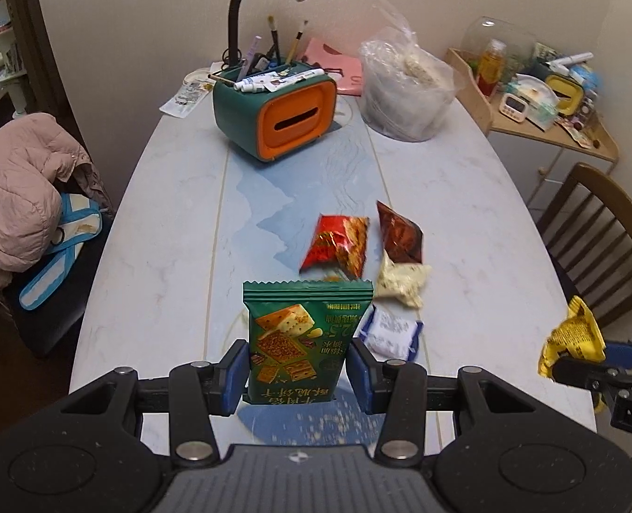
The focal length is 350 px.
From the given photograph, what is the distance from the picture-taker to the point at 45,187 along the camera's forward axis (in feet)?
2.277

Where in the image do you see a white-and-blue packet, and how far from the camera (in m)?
[389, 331], 0.443 m

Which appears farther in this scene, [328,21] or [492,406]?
[328,21]

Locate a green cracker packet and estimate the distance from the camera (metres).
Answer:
(301, 340), 0.142 metres

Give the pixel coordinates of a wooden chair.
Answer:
(604, 237)

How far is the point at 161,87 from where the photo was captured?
0.950 metres

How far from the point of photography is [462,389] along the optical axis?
86mm

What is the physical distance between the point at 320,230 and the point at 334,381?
33.9cm

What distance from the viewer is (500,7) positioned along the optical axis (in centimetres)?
76.3

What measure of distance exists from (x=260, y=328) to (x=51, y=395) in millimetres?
1386

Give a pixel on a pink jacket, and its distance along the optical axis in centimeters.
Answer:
[3, 205], 61.3 centimeters

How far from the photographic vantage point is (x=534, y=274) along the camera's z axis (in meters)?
0.539

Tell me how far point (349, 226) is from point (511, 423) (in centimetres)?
42.6

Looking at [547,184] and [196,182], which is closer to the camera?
[196,182]

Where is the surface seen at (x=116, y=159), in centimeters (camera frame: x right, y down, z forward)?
(-76.6, -38.1, 115.8)

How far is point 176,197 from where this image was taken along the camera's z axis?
0.567 m

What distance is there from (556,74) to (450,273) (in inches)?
33.63

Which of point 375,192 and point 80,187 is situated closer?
point 375,192

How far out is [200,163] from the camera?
2.038 ft

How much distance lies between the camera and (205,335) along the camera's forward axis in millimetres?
433

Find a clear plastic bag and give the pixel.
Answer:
(403, 88)

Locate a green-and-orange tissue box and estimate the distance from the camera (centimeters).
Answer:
(278, 111), 54.5 centimeters

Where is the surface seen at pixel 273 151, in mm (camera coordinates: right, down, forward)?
(-74, -188, 603)
